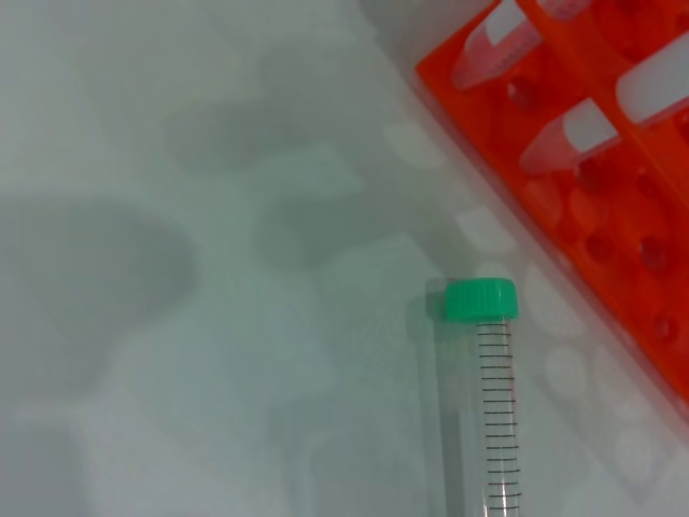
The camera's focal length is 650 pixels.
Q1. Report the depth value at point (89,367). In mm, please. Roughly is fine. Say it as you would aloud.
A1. One hundred fifty-eight millimetres.

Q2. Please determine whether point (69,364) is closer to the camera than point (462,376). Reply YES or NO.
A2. YES.

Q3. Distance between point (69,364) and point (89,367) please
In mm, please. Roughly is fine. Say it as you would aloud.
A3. Five millimetres.

